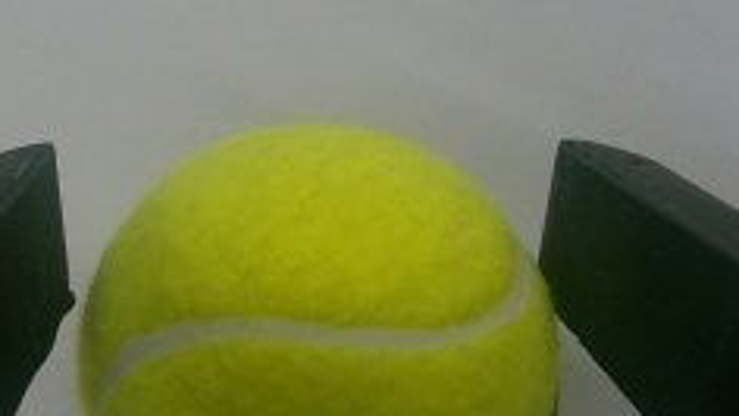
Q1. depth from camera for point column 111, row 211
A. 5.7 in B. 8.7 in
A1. A

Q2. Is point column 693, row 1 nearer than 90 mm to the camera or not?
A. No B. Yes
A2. A

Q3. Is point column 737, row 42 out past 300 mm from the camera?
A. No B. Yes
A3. A

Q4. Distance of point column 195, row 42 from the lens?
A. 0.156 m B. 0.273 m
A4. A

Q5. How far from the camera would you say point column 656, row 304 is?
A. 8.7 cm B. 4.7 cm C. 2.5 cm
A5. A

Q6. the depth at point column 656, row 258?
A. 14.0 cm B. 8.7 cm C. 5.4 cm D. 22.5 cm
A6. B

